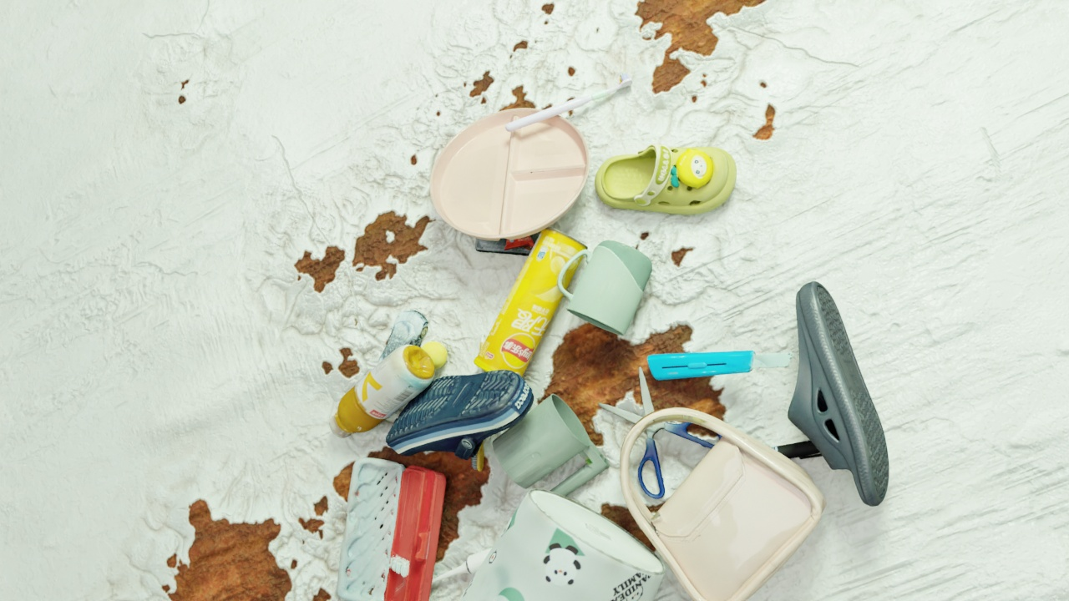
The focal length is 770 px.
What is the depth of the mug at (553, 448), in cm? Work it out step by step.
Edge pixels: (531, 408), (582, 485)
Physical span across the line of sight ≈ 12.2 cm
Span in the image = √((582 - 531)² + (485 - 408)²) = 92 px
Distance = focal length · physical span / span in the image = 770 · 12.2 / 92 = 102.1 cm
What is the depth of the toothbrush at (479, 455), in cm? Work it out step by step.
Edge pixels: (478, 345), (478, 472)
Physical span across the line of sight ≈ 17.8 cm
Span in the image = 472 - 345 = 127 px
Distance = focal length · physical span / span in the image = 770 · 17.8 / 127 = 107.9 cm
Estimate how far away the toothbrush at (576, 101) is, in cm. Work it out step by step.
Edge pixels: (506, 130), (631, 80)
Physical span across the line of sight ≈ 19.0 cm
Span in the image = √((631 - 506)² + (130 - 80)²) = 135 px
Distance = focal length · physical span / span in the image = 770 · 19.0 / 135 = 108.4 cm
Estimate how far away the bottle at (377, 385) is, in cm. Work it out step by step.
Edge pixels: (334, 431), (428, 354)
Physical span across the line of sight ≈ 17.0 cm
Span in the image = √((428 - 334)² + (431 - 354)²) = 122 px
Distance = focal length · physical span / span in the image = 770 · 17.0 / 122 = 107.3 cm
